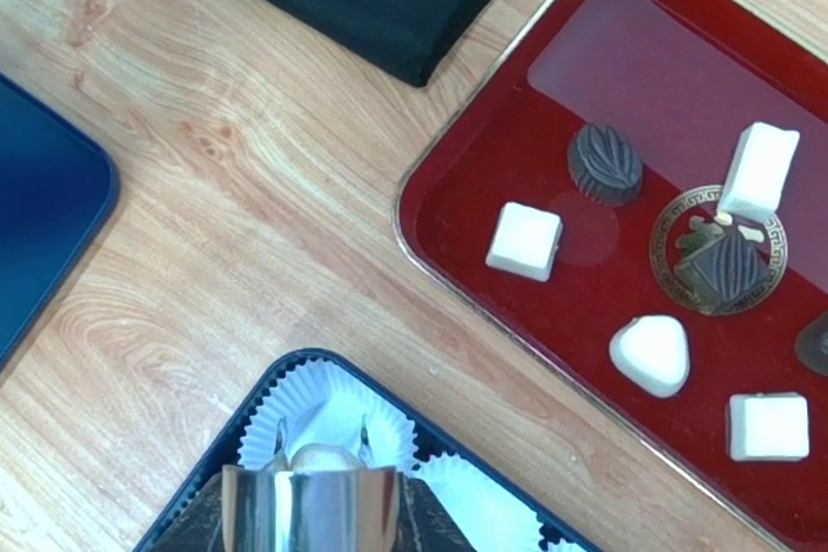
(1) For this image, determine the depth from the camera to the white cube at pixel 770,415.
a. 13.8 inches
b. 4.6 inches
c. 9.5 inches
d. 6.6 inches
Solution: a
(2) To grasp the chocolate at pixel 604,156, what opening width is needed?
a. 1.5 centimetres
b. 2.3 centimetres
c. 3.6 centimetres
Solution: c
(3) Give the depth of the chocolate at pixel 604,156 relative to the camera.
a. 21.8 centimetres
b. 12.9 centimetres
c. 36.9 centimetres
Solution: c
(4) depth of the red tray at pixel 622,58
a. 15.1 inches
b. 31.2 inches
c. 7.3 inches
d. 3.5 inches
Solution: a
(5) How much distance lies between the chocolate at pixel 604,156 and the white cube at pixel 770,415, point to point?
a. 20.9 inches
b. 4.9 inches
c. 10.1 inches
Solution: b
